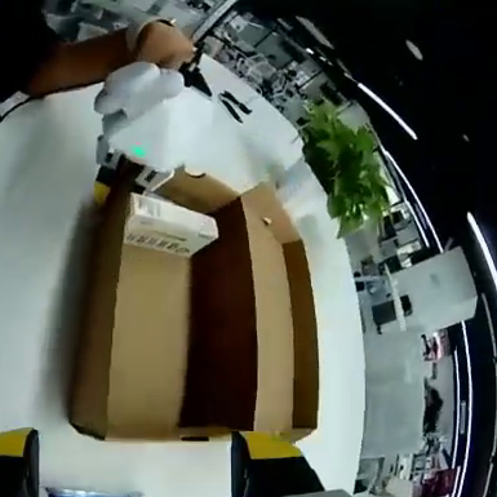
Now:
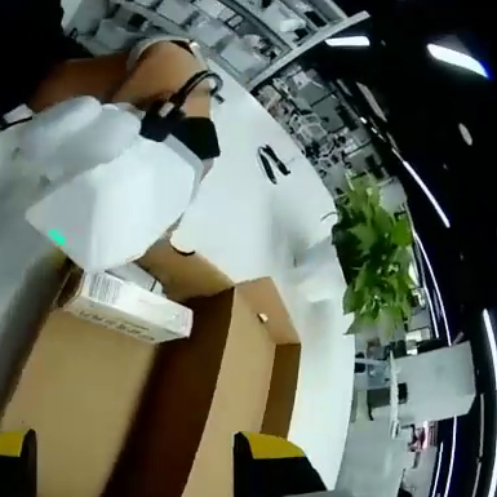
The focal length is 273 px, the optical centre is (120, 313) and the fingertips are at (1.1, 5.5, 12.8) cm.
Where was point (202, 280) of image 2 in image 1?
[214, 195]
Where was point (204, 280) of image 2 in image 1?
[216, 195]
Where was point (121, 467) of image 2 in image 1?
[193, 368]
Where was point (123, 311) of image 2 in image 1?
[167, 222]
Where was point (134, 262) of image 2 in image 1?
[157, 191]
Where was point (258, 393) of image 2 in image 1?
[283, 286]
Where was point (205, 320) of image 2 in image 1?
[226, 226]
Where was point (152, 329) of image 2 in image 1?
[188, 238]
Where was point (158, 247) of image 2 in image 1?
[176, 174]
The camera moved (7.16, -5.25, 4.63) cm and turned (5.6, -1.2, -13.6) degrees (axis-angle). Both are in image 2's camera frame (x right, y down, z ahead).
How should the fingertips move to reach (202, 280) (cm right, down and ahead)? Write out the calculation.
Same point in image 1: (214, 195)
Lens distortion: too large to triangulate
Depth by eye ≈ 27.9 cm
Right of the camera ≈ 8.7 cm
Down from the camera ≈ -3.5 cm
Offset = (right, down, depth) - fingertips = (8.7, -3.5, 27.9) - (1.1, 5.5, 12.8) = (7.6, -9.0, 15.1) cm
Between the fingers? no
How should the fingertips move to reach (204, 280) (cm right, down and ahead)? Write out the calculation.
Same point in image 1: (216, 195)
Lens distortion: too large to triangulate
Depth by eye ≈ 27.8 cm
Right of the camera ≈ 8.9 cm
Down from the camera ≈ -3.5 cm
Offset = (right, down, depth) - fingertips = (8.9, -3.5, 27.8) - (1.1, 5.5, 12.8) = (7.8, -9.0, 15.0) cm
Between the fingers? no
